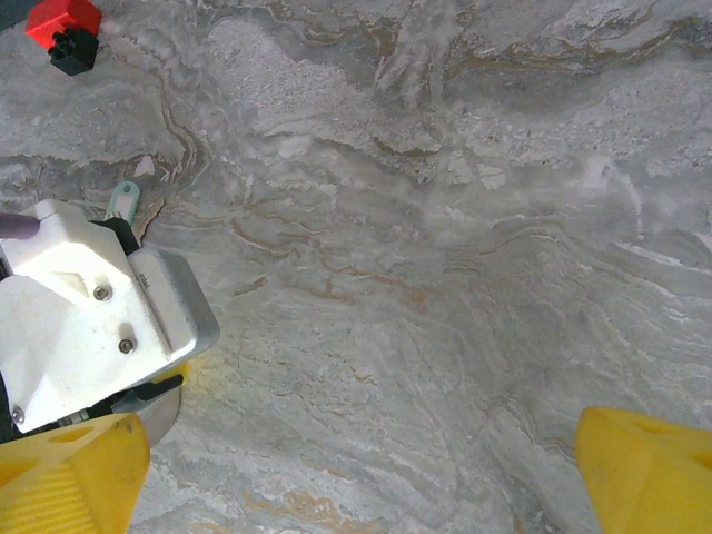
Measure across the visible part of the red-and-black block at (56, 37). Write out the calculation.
True size ~ 6.2 cm
Edge pixels: (32, 37), (96, 37)
Apparent size = 96 - 32 = 64 px
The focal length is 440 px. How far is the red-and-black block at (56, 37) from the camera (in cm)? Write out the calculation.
Distance = focal length * true size / apparent size = 440 * 6.2 / 64 = 42.6 cm
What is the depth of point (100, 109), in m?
0.373
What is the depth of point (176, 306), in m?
0.145
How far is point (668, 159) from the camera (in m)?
0.187
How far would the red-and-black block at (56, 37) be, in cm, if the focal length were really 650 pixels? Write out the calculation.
Distance = focal length * true size / apparent size = 650 * 6.2 / 64 = 63.0 cm
